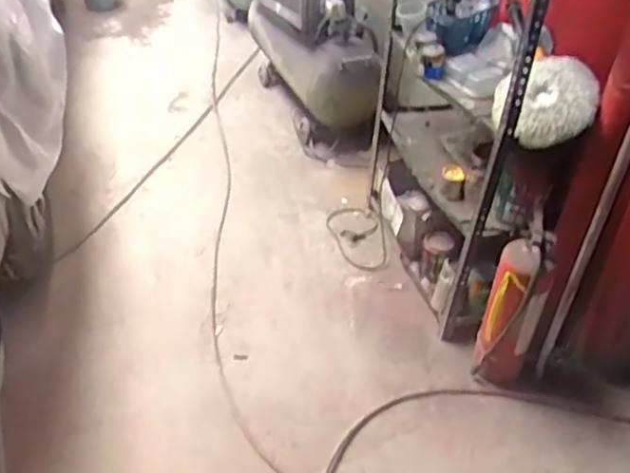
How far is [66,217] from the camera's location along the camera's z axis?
230.6 centimetres

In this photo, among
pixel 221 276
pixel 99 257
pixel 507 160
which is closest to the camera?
pixel 507 160

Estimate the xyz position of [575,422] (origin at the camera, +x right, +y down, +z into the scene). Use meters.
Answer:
(0.659, 0.470, 1.635)

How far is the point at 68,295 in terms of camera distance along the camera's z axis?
6.825 feet

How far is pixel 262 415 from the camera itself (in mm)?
1708

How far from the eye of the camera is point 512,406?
1685 mm

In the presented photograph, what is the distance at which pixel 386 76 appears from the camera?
195.6 cm

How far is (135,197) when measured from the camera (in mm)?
2657

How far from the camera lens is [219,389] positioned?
5.828ft

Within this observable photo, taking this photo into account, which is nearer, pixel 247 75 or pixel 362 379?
pixel 362 379

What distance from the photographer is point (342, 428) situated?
1669 millimetres

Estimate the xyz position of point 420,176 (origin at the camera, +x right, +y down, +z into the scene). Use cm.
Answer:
(31.1, -17.8, 191.4)

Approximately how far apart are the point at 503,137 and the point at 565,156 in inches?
5.92

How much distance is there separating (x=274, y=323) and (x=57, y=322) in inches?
26.83

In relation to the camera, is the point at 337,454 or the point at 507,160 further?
the point at 337,454

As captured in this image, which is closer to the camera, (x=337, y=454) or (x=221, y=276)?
(x=337, y=454)

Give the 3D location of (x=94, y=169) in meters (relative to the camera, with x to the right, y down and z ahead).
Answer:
(-0.841, -0.255, 2.483)

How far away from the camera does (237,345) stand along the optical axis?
74.85 inches

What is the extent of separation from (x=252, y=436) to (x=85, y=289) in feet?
2.692

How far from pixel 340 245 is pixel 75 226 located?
3.156ft

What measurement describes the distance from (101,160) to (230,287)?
2.991ft

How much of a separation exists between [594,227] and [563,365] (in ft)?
1.410

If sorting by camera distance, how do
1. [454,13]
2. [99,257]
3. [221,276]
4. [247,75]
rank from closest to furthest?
[454,13] < [221,276] < [99,257] < [247,75]
